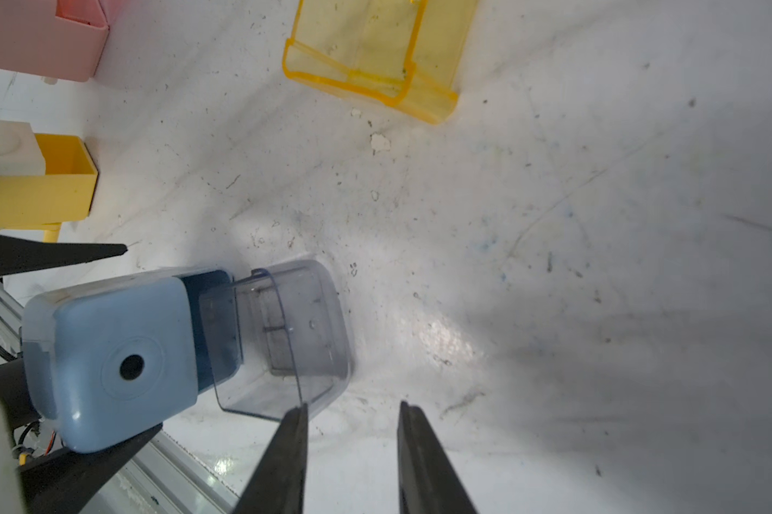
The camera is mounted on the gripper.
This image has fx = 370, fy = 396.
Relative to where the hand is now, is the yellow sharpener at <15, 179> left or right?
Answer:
left
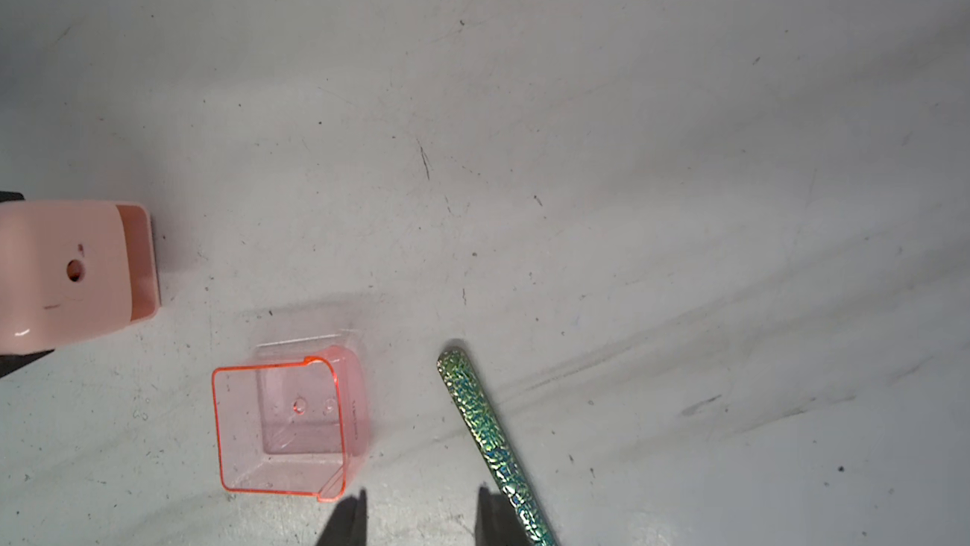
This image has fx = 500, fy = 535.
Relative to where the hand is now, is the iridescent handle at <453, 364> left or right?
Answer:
right
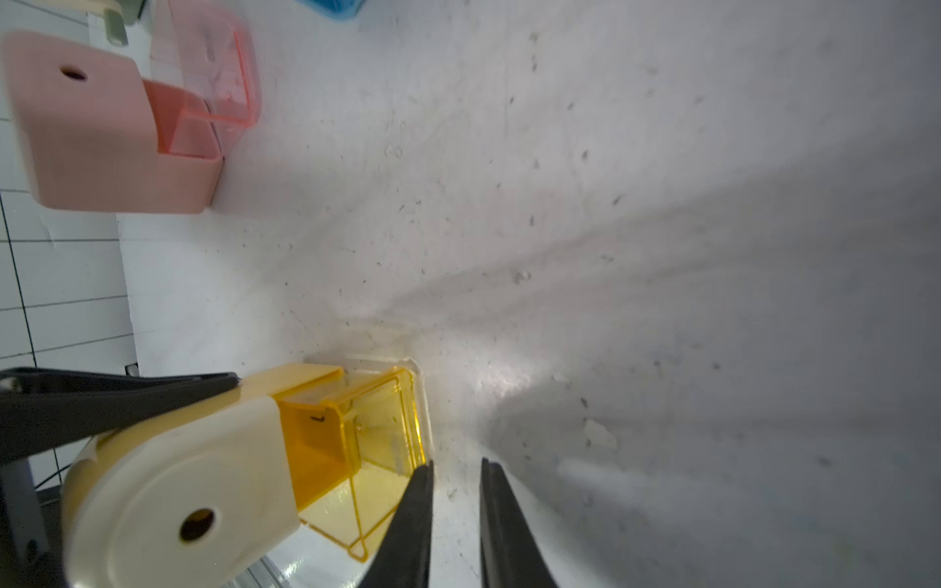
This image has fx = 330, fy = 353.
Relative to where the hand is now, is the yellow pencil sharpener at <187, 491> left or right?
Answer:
left
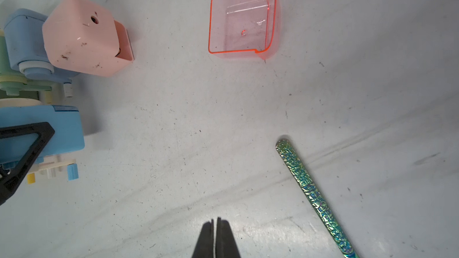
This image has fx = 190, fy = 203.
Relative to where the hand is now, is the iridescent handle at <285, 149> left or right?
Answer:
right
